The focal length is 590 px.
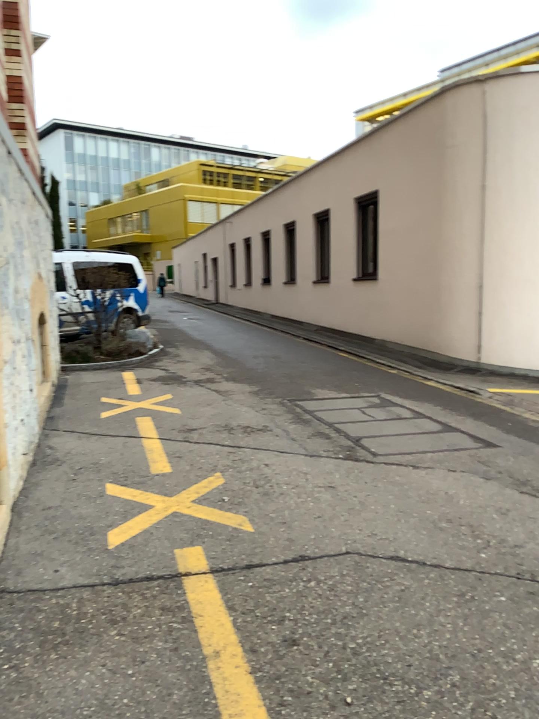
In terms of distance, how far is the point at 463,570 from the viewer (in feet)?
9.63

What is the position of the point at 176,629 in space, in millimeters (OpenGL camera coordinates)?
(-373, -1132, -2418)

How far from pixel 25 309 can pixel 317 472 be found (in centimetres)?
242

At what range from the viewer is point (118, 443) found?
488 centimetres

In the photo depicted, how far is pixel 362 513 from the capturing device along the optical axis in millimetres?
3615

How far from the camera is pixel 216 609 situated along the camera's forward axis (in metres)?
2.56

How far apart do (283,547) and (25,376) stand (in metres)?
2.19

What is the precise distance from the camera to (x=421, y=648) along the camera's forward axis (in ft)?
7.59

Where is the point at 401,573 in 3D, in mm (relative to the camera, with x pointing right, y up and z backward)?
(650, -1081, -2893)

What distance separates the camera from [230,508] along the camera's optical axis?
3656mm

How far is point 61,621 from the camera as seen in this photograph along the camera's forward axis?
245cm

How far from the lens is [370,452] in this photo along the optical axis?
4.88 metres

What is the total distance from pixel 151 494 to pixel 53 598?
1234 mm

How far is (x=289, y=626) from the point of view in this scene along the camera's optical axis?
245 centimetres

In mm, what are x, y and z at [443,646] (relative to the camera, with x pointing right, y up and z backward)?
(690, -1158, -2332)

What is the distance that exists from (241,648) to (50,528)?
1495 millimetres

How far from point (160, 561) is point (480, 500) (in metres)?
2.13
